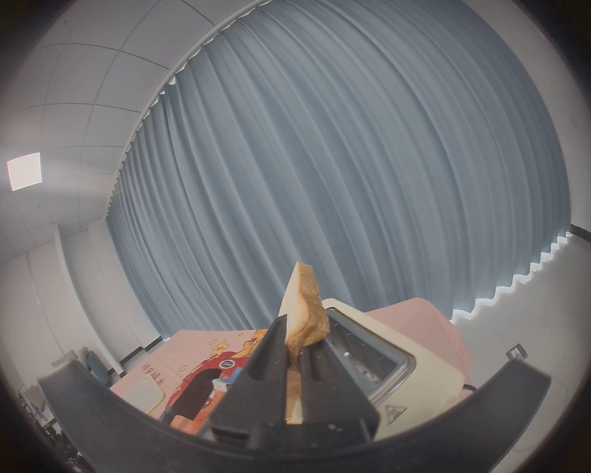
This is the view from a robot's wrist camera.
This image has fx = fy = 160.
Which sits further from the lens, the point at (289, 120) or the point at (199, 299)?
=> point at (199, 299)
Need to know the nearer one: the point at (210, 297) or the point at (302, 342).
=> point at (302, 342)
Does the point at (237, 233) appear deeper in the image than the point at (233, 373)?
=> Yes.
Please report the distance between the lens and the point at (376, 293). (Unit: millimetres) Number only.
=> 853
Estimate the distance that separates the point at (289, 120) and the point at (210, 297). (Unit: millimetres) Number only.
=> 1518
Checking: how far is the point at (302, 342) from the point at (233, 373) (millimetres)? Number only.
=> 450
